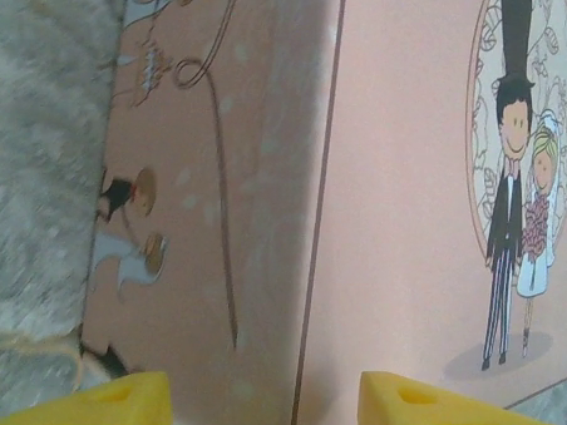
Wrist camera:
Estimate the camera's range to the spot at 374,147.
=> approximately 0.100 m
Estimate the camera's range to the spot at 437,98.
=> approximately 0.118 m
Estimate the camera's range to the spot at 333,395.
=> approximately 0.093 m
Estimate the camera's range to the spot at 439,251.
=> approximately 0.122 m
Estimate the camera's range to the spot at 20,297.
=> approximately 0.132 m
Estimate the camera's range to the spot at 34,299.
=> approximately 0.135 m
